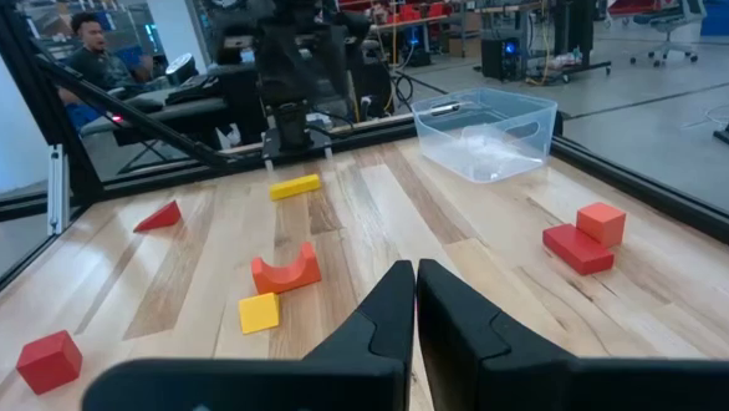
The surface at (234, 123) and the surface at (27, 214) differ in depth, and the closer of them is the surface at (27, 214).
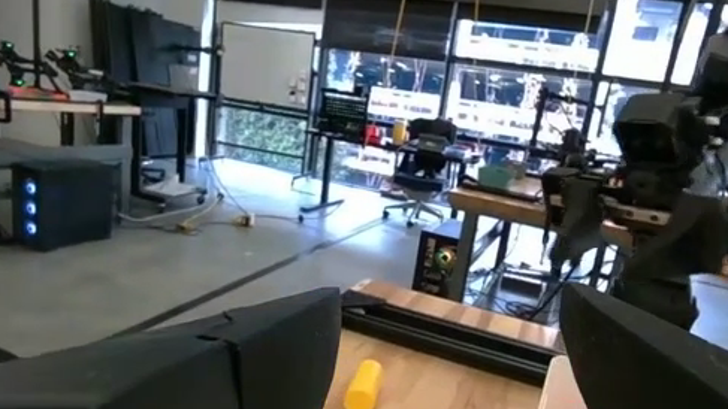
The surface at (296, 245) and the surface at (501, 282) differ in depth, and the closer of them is the surface at (501, 282).
